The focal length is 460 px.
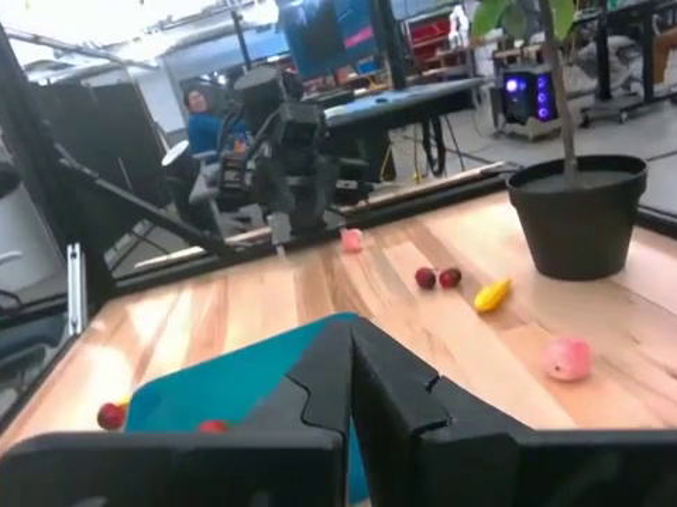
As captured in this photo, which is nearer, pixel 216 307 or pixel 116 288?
pixel 216 307

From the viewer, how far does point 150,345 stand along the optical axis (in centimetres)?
54.9

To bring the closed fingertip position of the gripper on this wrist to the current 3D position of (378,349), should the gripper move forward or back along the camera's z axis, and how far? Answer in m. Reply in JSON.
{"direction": "back", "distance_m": 0.024}

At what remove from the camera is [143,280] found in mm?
741

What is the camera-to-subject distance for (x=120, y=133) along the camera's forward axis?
3753mm

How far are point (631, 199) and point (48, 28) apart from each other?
4.917 metres

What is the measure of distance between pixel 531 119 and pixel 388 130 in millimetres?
3628

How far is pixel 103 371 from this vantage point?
514 mm

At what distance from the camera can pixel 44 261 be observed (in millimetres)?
3578

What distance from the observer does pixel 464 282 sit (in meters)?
0.516

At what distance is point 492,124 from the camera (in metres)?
5.069

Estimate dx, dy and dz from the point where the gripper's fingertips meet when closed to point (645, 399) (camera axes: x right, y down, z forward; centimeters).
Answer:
(19.8, 7.7, 20.4)

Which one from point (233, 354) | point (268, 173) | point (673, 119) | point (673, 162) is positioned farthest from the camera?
point (673, 119)

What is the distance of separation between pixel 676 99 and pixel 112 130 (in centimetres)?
496.3

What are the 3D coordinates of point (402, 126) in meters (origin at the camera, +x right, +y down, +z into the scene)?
(0.159, -0.322, 1.170)

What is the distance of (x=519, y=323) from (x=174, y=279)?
54.2 cm

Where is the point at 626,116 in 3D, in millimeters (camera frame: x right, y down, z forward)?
(2579, -1235, 4288)

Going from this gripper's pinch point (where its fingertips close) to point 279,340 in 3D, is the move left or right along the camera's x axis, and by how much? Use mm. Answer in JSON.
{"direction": "left", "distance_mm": 49}

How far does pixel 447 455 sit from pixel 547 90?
4.614 m

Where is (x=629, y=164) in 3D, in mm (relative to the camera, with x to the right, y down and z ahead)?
(286, -88, 472)

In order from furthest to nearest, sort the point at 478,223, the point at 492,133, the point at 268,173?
the point at 492,133
the point at 478,223
the point at 268,173

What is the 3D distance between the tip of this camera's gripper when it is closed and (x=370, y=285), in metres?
0.455

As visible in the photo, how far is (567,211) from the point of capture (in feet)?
1.417

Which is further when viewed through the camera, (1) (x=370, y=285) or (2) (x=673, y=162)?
(2) (x=673, y=162)

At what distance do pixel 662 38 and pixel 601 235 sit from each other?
15.080ft

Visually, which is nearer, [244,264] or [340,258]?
[340,258]

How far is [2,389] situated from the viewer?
1493 mm
